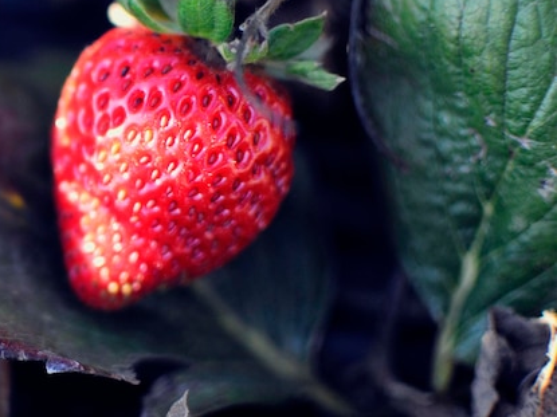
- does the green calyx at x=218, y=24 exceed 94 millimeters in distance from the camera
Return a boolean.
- True
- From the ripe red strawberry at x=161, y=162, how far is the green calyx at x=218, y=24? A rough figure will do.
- 19 millimeters.
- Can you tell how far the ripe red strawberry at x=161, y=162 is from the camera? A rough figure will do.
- 171 millimeters.
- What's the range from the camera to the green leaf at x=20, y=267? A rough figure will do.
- 184 millimeters.
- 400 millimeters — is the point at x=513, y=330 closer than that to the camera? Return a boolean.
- True
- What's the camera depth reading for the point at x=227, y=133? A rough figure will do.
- 171 millimeters.
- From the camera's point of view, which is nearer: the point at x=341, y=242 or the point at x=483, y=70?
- The point at x=483, y=70.
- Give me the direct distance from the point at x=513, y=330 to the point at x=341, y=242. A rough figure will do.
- 59 millimeters.
